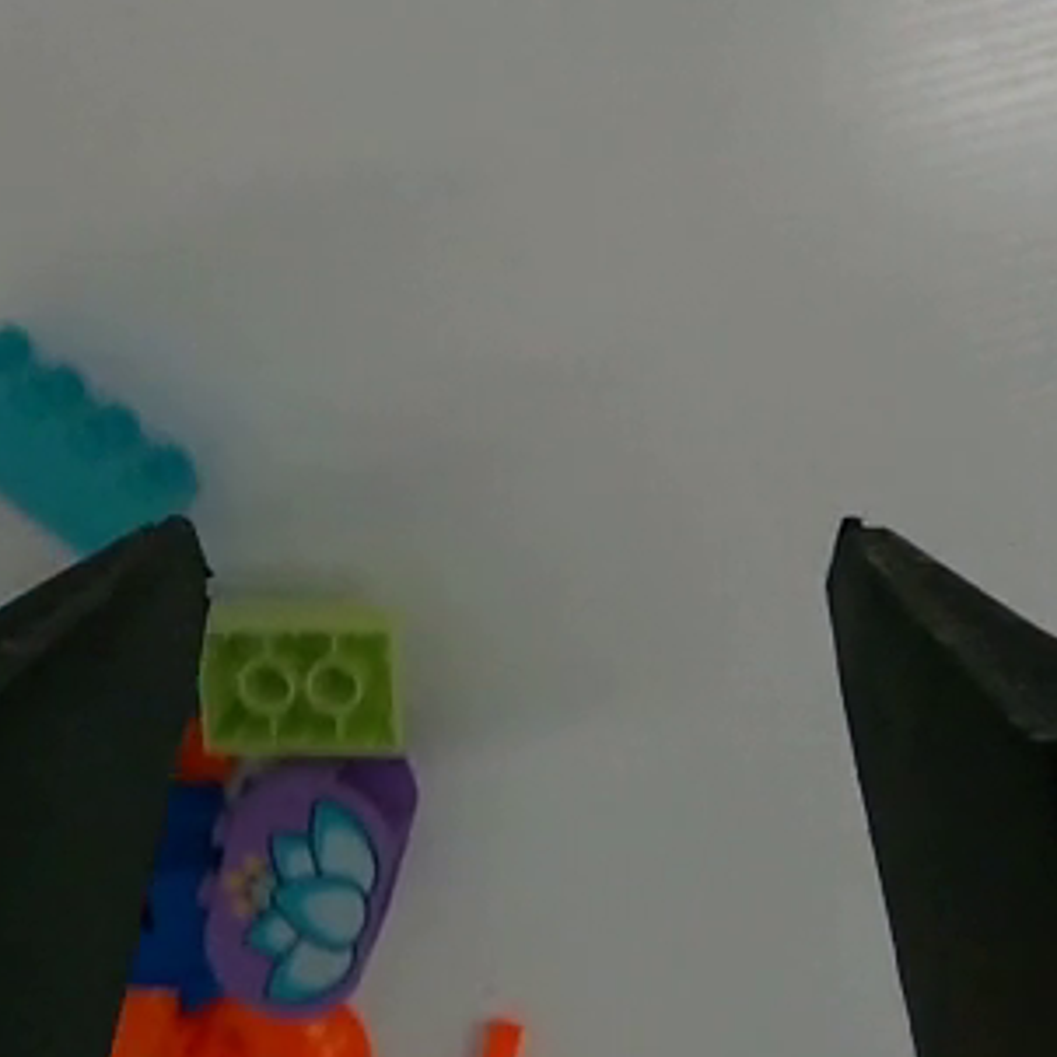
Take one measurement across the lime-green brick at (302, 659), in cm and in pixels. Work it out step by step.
Physical span ≈ 3.5 cm
Opposite edges: (302, 600), (302, 754)
Span in pixels = 754 − 600 = 154 px
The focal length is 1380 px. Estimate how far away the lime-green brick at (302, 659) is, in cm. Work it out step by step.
Distance = focal length × physical span ÷ span in pixels = 1380 × 3.5 ÷ 154 = 31.4 cm
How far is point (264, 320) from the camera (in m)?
0.324
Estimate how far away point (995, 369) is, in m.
0.310
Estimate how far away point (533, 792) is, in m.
0.338
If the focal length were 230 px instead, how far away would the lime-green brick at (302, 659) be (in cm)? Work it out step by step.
Distance = focal length × physical span ÷ span in pixels = 230 × 3.5 ÷ 154 = 5.2 cm
